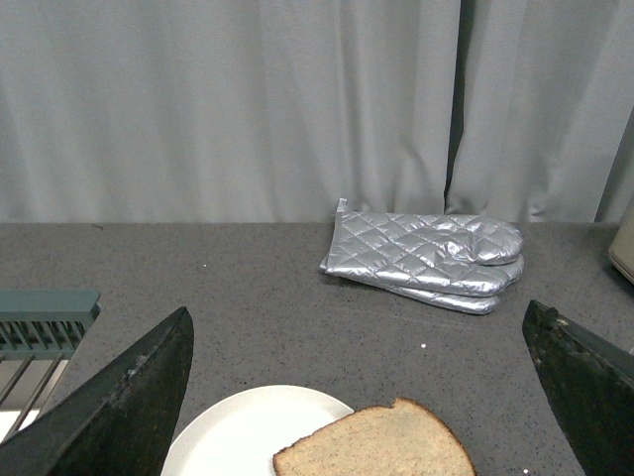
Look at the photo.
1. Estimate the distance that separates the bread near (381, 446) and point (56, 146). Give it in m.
about 0.58 m
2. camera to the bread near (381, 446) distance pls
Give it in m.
about 0.31 m
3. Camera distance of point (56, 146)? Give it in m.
about 0.57 m
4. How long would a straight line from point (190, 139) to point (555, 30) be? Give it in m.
about 0.51 m
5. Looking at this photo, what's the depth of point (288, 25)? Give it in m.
about 0.49 m
